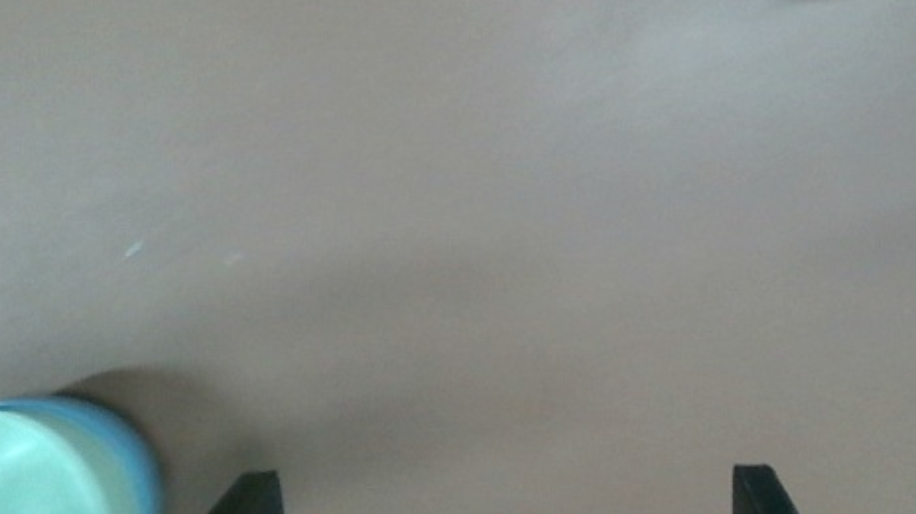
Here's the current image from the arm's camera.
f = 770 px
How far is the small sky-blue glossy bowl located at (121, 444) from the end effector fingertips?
0.353m, roughly.

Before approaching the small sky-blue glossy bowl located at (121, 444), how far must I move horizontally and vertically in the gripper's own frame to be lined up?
The gripper should go 0.230m left and 0.102m down.

